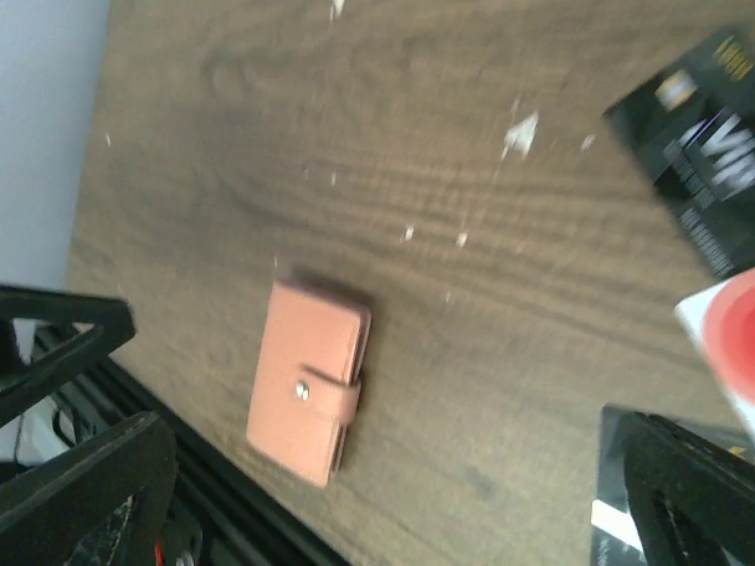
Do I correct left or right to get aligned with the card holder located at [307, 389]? Looks like left.
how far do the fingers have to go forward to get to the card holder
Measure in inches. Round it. The card holder: 6 inches.
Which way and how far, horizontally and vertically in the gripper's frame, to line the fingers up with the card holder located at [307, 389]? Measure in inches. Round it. Move the gripper 2 inches to the left and 4 inches down.
